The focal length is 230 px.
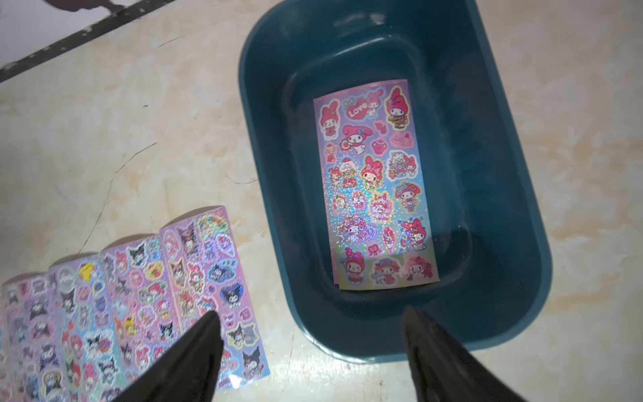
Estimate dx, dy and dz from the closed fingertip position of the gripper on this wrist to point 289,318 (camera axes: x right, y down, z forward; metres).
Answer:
(-0.025, 0.066, 0.131)

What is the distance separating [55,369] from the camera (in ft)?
0.918

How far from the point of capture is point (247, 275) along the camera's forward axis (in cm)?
23.5

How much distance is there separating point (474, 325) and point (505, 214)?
0.071 meters

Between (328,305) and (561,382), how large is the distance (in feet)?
0.643

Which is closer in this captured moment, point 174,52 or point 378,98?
point 378,98

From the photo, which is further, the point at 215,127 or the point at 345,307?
the point at 215,127

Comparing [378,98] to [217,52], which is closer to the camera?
[378,98]

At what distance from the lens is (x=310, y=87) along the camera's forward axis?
21.9 centimetres

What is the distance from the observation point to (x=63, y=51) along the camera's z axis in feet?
0.970

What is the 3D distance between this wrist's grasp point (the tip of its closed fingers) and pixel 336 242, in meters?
0.121

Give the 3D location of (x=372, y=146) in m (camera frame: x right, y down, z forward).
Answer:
(0.054, -0.040, 0.205)

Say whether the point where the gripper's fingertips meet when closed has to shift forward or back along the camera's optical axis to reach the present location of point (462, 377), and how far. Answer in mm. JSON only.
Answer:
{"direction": "back", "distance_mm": 38}

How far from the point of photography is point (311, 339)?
0.153 meters

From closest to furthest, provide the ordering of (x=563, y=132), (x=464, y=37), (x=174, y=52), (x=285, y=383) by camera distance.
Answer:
(x=464, y=37) → (x=563, y=132) → (x=285, y=383) → (x=174, y=52)

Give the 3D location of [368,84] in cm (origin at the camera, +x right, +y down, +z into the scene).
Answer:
(5.1, -9.3, 20.6)

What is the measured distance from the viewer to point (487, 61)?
0.447 ft

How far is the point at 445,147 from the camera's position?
7.65 inches

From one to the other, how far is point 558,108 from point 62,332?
56.6 cm

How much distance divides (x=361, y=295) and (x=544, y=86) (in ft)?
0.742

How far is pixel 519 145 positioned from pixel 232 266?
25.1 cm

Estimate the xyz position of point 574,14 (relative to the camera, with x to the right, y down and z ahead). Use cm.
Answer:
(21.4, -13.5, 18.3)

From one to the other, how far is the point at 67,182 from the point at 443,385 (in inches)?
16.27

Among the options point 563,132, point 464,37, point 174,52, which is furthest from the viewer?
point 174,52

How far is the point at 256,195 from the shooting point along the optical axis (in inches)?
9.23

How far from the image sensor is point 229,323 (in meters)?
0.235

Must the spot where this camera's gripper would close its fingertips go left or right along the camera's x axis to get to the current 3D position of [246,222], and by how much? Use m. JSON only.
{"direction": "left", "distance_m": 0.071}
